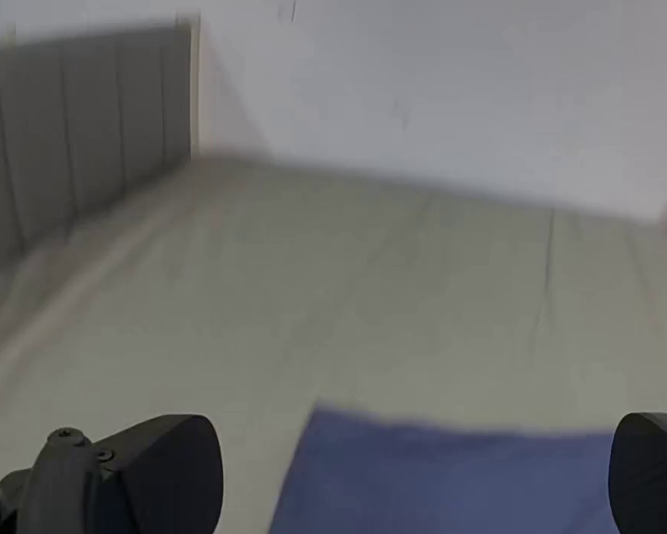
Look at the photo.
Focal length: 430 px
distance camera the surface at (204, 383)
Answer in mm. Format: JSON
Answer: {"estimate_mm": 488}
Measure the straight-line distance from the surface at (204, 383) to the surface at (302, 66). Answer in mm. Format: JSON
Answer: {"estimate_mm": 876}
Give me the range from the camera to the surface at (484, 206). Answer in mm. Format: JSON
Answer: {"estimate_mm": 986}
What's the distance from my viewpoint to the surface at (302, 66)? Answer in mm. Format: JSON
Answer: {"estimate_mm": 1059}
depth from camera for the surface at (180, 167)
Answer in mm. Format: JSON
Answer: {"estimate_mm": 1098}
